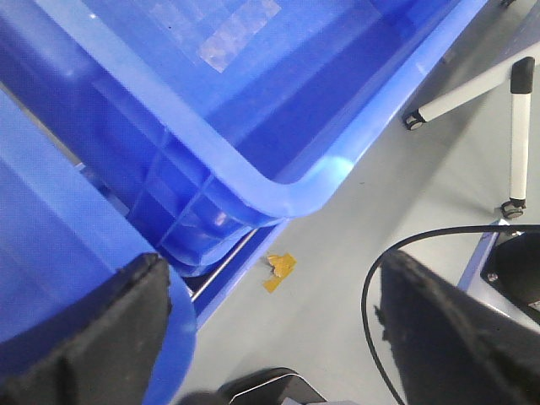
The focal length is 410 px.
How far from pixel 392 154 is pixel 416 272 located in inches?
50.93

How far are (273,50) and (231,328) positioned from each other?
2.273ft

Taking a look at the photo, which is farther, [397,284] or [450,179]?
[450,179]

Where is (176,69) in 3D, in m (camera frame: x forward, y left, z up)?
(0.377, 0.085, 0.104)

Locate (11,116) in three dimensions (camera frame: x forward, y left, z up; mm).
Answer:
(143, 89, 23)

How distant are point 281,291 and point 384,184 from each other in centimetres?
48.8

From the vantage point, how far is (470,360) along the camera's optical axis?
0.075 metres

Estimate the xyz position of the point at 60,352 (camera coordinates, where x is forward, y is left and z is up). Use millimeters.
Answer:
(66, 34, -27)

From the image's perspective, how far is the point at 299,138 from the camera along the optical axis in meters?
0.404

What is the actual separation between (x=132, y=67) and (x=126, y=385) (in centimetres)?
12.2

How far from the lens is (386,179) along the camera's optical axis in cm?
127.8

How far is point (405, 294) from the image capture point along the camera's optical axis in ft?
0.326

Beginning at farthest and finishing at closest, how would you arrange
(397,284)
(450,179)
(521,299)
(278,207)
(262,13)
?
(450,179) → (262,13) → (521,299) → (278,207) → (397,284)

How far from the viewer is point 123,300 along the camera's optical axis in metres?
0.086

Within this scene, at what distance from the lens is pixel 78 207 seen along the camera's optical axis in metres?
0.141

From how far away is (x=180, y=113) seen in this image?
170 mm

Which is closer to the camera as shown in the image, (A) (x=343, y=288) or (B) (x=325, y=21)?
(B) (x=325, y=21)

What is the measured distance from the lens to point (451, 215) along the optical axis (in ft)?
4.273

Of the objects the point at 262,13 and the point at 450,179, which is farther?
the point at 450,179

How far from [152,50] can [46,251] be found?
0.258 m

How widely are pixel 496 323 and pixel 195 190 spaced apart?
0.493 ft

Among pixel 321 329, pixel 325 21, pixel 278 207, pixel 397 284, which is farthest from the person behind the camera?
pixel 321 329

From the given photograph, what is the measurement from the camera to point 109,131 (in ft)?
0.690
